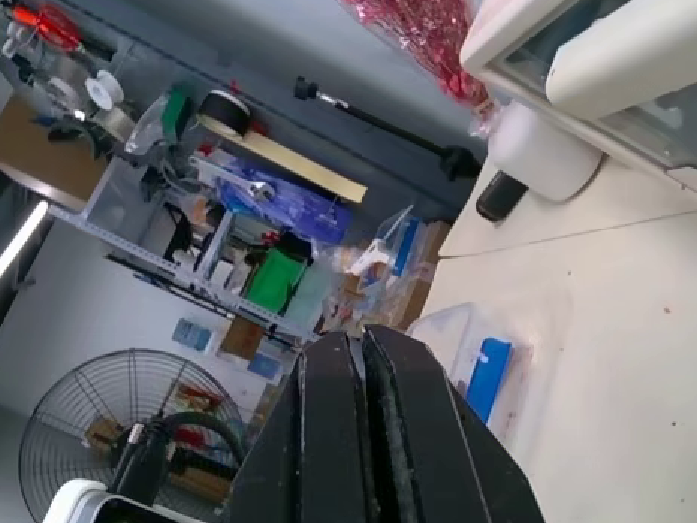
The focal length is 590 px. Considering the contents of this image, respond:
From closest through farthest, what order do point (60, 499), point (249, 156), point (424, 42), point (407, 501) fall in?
point (407, 501) < point (60, 499) < point (424, 42) < point (249, 156)

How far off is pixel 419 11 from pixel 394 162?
60.2 centimetres

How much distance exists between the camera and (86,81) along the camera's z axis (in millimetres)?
1330

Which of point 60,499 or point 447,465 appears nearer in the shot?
point 447,465

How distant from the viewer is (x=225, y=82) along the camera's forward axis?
1138 mm

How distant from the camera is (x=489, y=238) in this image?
725 millimetres

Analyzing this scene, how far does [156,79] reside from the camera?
1.242 m

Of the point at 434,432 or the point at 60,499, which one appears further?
the point at 60,499

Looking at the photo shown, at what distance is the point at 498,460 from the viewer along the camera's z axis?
0.065m

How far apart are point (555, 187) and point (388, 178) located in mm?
594

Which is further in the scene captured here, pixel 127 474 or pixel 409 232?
pixel 409 232

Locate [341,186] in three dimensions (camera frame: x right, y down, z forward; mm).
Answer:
(-15, -153, 1219)

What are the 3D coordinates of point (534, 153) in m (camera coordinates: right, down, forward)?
(0.167, -0.097, 0.544)

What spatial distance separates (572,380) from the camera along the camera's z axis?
0.437 metres

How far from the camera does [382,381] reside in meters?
0.077

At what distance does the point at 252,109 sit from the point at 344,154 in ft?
0.689

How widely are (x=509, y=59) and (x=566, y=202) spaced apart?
0.298 metres

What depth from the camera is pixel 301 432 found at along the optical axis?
6.6cm

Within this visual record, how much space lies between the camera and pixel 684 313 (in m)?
0.367

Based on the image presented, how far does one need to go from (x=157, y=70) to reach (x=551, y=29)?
3.512 feet

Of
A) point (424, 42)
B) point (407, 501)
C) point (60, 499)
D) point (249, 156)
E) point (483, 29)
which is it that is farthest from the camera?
point (249, 156)

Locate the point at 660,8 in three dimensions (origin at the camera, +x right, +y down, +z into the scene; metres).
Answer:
(0.089, -0.073, 0.176)

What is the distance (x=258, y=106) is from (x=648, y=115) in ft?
2.990
